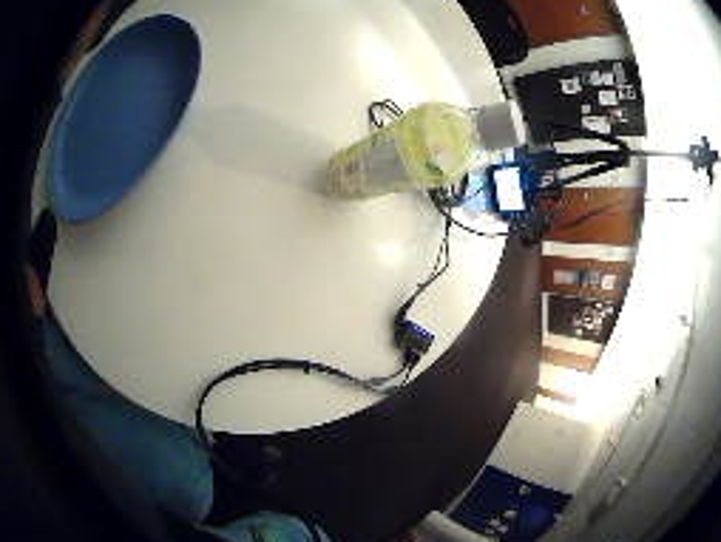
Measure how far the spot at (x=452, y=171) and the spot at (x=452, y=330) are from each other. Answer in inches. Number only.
15.0

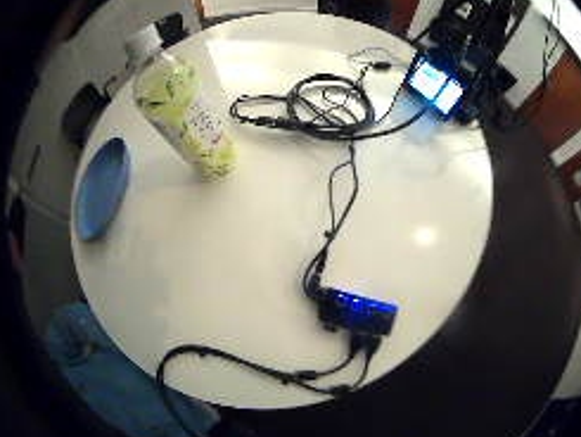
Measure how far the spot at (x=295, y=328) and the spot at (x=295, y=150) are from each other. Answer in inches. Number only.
9.2

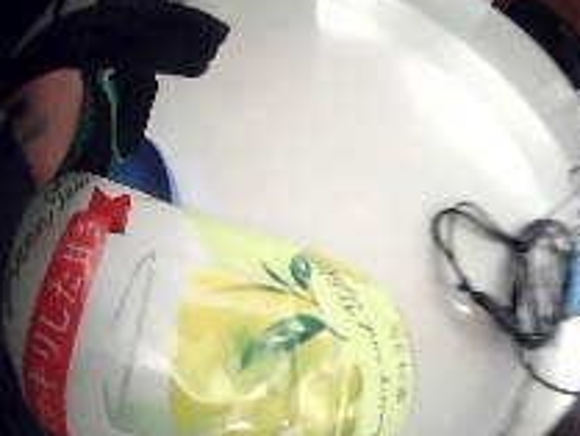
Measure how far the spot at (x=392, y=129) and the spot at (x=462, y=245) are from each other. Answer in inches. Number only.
5.6

